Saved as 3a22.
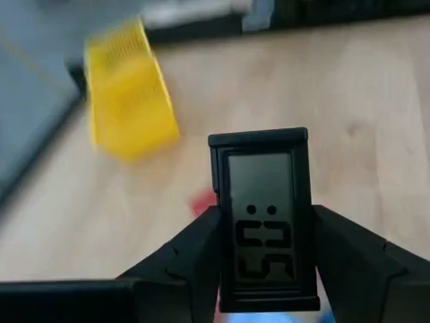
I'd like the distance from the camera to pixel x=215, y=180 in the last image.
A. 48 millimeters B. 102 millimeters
B. 102 millimeters
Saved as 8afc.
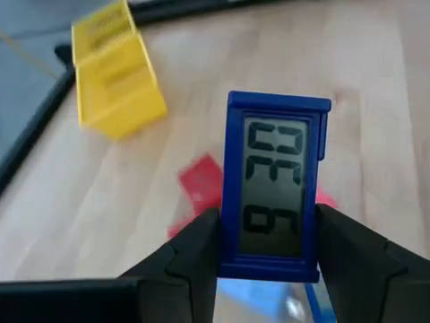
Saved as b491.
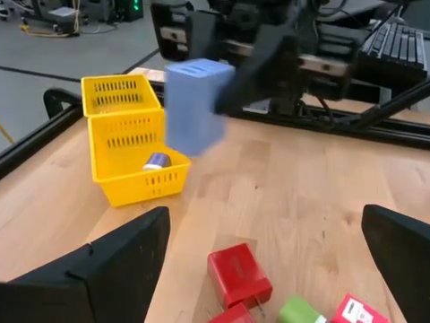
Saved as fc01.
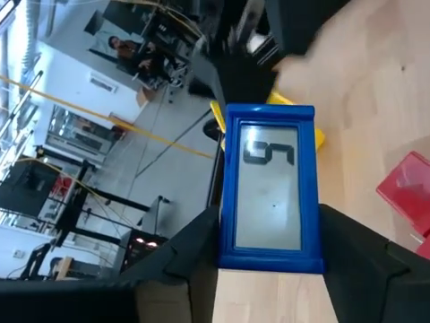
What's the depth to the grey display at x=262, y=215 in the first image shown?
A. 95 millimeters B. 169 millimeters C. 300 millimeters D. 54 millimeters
A. 95 millimeters
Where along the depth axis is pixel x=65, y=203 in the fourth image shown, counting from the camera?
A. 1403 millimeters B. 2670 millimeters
B. 2670 millimeters
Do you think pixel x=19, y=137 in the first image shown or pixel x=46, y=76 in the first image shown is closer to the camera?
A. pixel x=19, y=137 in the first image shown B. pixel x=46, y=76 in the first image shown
A. pixel x=19, y=137 in the first image shown
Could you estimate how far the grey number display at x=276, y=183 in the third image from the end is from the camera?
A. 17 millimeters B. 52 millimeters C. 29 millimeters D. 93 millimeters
D. 93 millimeters
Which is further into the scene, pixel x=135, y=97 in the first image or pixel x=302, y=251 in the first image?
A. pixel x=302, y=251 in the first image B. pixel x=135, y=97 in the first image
B. pixel x=135, y=97 in the first image
